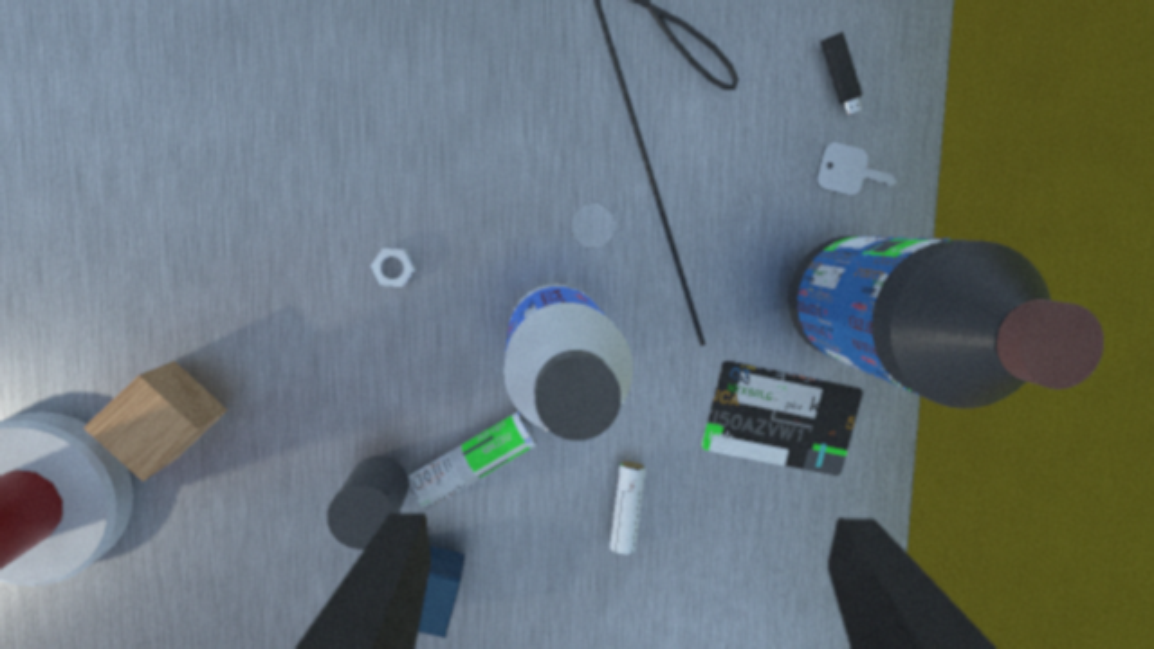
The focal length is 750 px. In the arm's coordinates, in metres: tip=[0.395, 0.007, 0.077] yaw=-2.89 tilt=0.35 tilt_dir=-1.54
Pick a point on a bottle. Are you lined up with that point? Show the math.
Bottle: at (572, 375)
Spot straight below the gripper: (579, 394)
Offset right in the image ~ -0.002 m
Offset up in the image ~ 0.007 m
Image right, in the arm's axes = (cos(yaw), sin(yaw)) = (cos(-2.89), sin(-2.89)) = (-0.969, -0.249)
Image up, in the arm's axes = (-sin(yaw), cos(yaw)) = (0.249, -0.969)
Move = offset right * image right + offset up * image up = -0.002 * (-0.969, -0.249) + 0.007 * (0.249, -0.969) = (0.004, -0.006) m
Target = tip + move = (0.395, 0.007) + (0.004, -0.006) = (0.399, 0.001) m
Distance to move = sqrt(0.004**2 + (-0.006)**2) = 0.007 m
Lined up (within 0.02 m)? 0.007 < 0.02, so yes
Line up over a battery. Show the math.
Battery: at (471, 460)
Spot straight below the gripper: (579, 394)
Offset right in the image ~ -0.046 m
Offset up in the image ~ -0.068 m
Image right, in the arm's axes = (cos(yaw), sin(yaw)) = (cos(-2.89), sin(-2.89)) = (-0.969, -0.249)
Image up, in the arm's axes = (-sin(yaw), cos(yaw)) = (0.249, -0.969)
Move = offset right * image right + offset up * image up = -0.046 * (-0.969, -0.249) + (-0.068) * (0.249, -0.969) = (0.028, 0.077) m
Target = tip + move = (0.395, 0.007) + (0.028, 0.077) = (0.423, 0.084) m
Distance to move = sqrt(0.028**2 + 0.077**2) = 0.082 m
Lined up to begin with (within 0.02 m)? 0.082 >= 0.02, so no
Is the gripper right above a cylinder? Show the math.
Cylinder: at (366, 500)
Spot straight below the gripper: (579, 394)
Offset right in the image ~ -0.096 m
Offset up in the image ~ -0.079 m
Image right, in the arm's axes = (cos(yaw), sin(yaw)) = (cos(-2.89), sin(-2.89)) = (-0.969, -0.249)
Image up, in the arm's axes = (-sin(yaw), cos(yaw)) = (0.249, -0.969)
Move = offset right * image right + offset up * image up = -0.096 * (-0.969, -0.249) + (-0.079) * (0.249, -0.969) = (0.073, 0.100) m
Target = tip + move = (0.395, 0.007) + (0.073, 0.100) = (0.468, 0.107) m
Distance to move = sqrt(0.073**2 + 0.100**2) = 0.124 m
Lined up (within 0.02 m)? 0.124 >= 0.02, so no
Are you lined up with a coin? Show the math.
Coin: at (592, 226)
Spot straight below the gripper: (579, 394)
Offset right in the image ~ 0.019 m
Offset up in the image ~ 0.057 m
Image right, in the arm's axes = (cos(yaw), sin(yaw)) = (cos(-2.89), sin(-2.89)) = (-0.969, -0.249)
Image up, in the arm's axes = (-sin(yaw), cos(yaw)) = (0.249, -0.969)
Move = offset right * image right + offset up * image up = 0.019 * (-0.969, -0.249) + 0.057 * (0.249, -0.969) = (-0.004, -0.060) m
Target = tip + move = (0.395, 0.007) + (-0.004, -0.060) = (0.391, -0.053) m
Distance to move = sqrt((-0.004)**2 + (-0.060)**2) = 0.060 m
Lined up (within 0.02 m)? 0.060 >= 0.02, so no
